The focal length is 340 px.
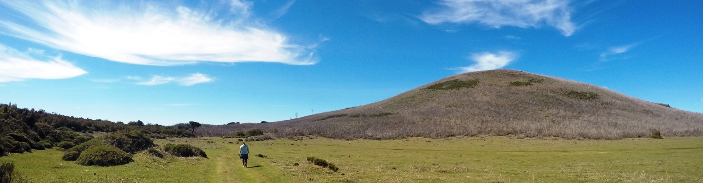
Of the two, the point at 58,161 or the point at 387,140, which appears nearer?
the point at 58,161

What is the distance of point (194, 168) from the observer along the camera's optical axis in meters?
18.7

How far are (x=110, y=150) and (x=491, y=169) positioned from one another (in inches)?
853

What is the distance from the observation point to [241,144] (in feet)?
155

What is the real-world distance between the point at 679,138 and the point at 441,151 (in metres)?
29.3

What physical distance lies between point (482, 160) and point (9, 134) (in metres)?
31.7

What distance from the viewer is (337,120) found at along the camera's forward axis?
72875 millimetres

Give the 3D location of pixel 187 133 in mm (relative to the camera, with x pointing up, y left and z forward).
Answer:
(-8416, 32964, 67938)

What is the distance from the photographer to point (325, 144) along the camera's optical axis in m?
48.2

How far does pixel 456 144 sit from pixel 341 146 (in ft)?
48.3

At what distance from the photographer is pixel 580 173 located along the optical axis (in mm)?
18406

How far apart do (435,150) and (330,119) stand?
4390 centimetres

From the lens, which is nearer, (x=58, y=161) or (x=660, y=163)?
(x=58, y=161)

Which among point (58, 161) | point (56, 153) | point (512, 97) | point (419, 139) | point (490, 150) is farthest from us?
point (512, 97)

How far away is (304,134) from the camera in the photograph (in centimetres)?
5878

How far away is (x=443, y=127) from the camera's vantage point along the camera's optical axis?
5434cm

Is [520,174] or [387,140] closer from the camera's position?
[520,174]

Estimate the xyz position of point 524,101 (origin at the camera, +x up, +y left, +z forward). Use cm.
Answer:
(-218, -3752, 7325)

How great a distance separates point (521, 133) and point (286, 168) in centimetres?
3830

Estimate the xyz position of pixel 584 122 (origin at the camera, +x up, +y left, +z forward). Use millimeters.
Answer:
(-4954, -37255, 54188)

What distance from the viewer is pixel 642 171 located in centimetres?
1766

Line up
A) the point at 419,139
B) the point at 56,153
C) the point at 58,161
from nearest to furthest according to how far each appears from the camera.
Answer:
the point at 58,161, the point at 56,153, the point at 419,139

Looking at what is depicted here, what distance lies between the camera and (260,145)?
45250mm
